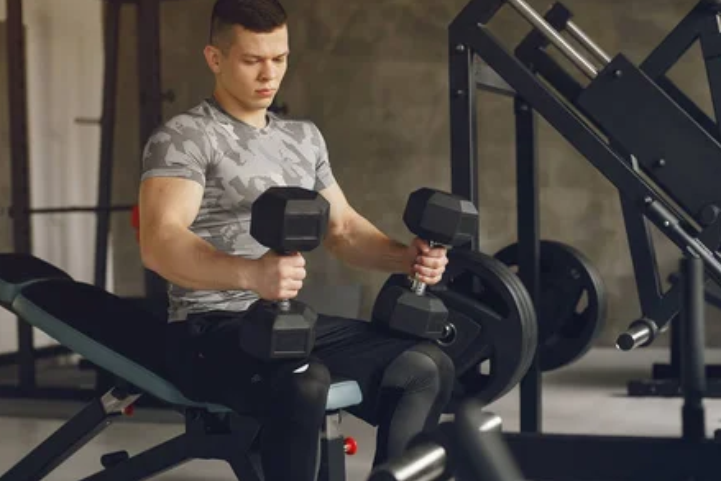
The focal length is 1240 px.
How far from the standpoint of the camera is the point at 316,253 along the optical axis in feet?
22.3

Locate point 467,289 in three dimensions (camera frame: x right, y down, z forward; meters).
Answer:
(0.26, 0.12, 3.02)

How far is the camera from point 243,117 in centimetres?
252

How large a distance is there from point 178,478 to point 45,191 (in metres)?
3.08

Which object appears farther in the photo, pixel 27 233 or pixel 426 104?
pixel 426 104

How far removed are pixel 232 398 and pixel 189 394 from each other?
130mm

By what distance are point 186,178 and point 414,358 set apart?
58 cm

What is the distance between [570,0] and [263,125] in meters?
4.15

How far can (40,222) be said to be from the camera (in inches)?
250

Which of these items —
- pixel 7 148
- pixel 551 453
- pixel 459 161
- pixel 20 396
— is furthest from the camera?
pixel 7 148

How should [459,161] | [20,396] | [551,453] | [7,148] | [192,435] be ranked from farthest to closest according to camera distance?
[7,148] > [20,396] > [459,161] > [192,435] > [551,453]

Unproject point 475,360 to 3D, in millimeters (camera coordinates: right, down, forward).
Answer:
(268, 279, 2898)

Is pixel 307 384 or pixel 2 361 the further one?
pixel 2 361

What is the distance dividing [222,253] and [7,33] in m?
3.53

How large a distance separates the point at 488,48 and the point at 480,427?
2415mm

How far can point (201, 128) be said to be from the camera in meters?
2.44

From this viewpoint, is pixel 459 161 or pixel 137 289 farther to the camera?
pixel 137 289

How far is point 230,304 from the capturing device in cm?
248

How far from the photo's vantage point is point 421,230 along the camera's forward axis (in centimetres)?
241

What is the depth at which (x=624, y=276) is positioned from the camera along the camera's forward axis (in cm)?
640

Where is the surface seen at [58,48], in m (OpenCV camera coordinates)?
(-1.56, -0.99, 6.42)

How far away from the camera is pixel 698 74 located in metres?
6.22

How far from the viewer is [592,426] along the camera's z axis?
4.47m
